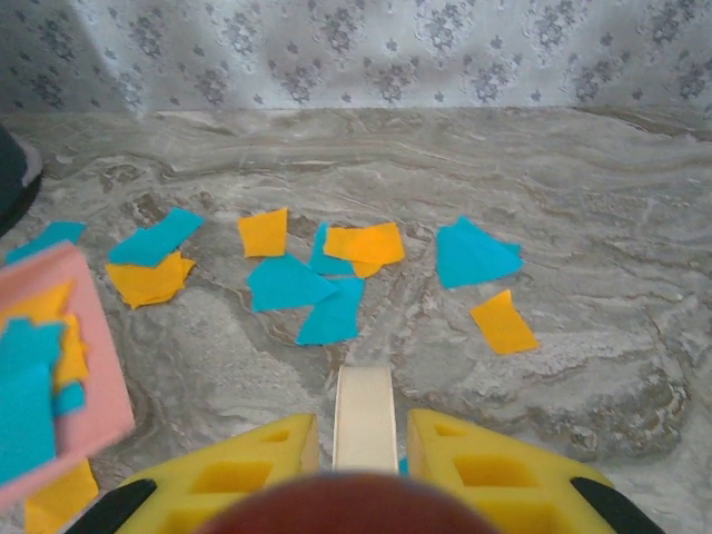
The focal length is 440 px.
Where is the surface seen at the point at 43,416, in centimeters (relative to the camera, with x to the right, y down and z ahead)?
(-15.1, 7.2, 20.8)

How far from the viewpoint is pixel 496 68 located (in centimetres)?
50.3

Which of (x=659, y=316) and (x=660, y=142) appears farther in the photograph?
(x=660, y=142)

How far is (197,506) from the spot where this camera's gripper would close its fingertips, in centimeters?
4.1

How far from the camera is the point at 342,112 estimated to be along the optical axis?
55.7 cm

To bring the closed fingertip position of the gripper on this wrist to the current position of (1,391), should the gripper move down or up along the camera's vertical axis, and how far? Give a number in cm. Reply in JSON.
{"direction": "down", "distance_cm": 2.7}

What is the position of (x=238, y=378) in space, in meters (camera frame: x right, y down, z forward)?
(-0.094, 0.088, 0.342)

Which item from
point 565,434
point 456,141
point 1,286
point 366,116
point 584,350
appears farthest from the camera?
point 366,116

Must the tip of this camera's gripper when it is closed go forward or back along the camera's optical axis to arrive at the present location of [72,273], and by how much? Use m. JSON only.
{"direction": "forward", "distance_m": 0.173}

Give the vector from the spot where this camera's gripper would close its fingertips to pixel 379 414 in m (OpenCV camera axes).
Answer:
(0.004, -0.001, 0.009)

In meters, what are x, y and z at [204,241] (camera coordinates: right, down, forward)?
(-0.154, -0.026, 0.435)

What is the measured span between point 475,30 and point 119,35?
0.42 metres

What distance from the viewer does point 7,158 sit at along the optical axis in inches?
18.68

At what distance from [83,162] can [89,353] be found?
0.40 metres

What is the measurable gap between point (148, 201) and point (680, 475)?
0.53 meters

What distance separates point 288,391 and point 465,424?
0.882 ft

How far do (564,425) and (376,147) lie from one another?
347mm

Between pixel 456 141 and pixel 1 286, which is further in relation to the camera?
pixel 456 141

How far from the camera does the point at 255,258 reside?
41.6 centimetres

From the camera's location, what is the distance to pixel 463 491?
0.197 ft

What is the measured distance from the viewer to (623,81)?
1.645 feet

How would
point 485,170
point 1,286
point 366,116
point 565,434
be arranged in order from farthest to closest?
point 366,116 → point 485,170 → point 565,434 → point 1,286

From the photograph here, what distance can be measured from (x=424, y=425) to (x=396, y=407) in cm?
25.1

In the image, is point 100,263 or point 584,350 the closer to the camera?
point 584,350

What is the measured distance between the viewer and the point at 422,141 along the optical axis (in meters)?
0.51

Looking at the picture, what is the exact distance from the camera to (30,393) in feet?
0.71

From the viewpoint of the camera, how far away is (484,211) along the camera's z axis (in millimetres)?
433
